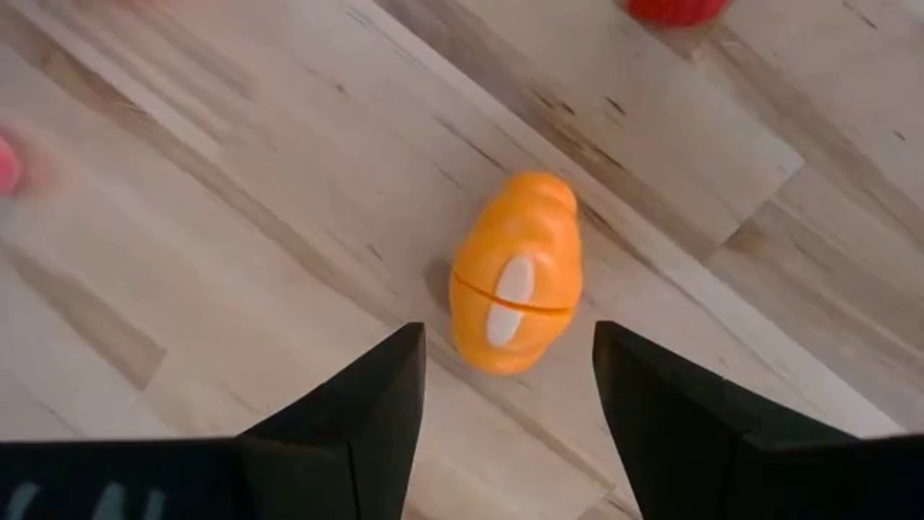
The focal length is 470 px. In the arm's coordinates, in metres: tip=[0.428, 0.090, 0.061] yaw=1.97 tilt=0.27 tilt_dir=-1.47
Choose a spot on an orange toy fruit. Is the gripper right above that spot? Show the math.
Orange toy fruit: at (517, 279)
Going straight down, the gripper lands at: (535, 292)
Error right in the picture: about -0.005 m
Error up in the picture: about 0.003 m
Picture right, in the arm's axes = (cos(yaw), sin(yaw)) = (cos(1.97), sin(1.97)) = (-0.389, 0.921)
Picture up, in the arm's axes = (-sin(yaw), cos(yaw)) = (-0.921, -0.389)
Move = error right * picture right + error up * picture up = -0.005 * (-0.389, 0.921) + 0.003 * (-0.921, -0.389) = (-0.001, -0.006) m
New position = tip + move = (0.428, 0.090) + (-0.001, -0.006) = (0.427, 0.084) m
Length of the move = sqrt((-0.001)^2 + (-0.006)^2) = 0.006 m
Lined up (within 0.02 m)? 0.006 < 0.02, so yes
